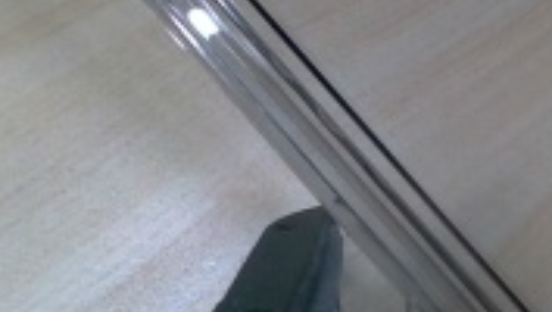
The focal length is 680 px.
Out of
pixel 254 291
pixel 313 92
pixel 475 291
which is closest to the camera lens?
pixel 254 291

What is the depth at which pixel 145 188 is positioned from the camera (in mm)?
122

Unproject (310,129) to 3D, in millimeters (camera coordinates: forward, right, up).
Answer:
(118, 6, 4)

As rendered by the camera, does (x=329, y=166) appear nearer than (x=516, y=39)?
Yes

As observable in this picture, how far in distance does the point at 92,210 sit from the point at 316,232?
0.05 m

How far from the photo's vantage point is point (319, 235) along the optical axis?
0.09m

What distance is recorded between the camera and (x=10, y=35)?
0.13 meters

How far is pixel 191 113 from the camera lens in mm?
130

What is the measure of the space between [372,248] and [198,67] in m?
0.05

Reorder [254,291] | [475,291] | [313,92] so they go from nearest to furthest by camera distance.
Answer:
[254,291] < [475,291] < [313,92]

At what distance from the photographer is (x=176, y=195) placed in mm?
122

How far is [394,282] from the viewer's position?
0.10 meters

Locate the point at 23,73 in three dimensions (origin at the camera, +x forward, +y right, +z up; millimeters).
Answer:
(130, -43, 14)

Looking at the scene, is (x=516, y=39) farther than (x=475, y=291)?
Yes

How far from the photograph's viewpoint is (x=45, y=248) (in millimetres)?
116

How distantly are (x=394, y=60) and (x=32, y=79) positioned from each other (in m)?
0.07

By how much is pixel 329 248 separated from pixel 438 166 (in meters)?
0.05

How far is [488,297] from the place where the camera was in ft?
0.35

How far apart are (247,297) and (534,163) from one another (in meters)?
0.08

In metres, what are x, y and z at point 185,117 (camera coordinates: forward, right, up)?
(0.129, -0.015, 0.007)

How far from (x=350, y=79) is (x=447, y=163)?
0.084 feet

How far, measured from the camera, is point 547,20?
0.15m

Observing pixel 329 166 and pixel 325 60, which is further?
pixel 325 60
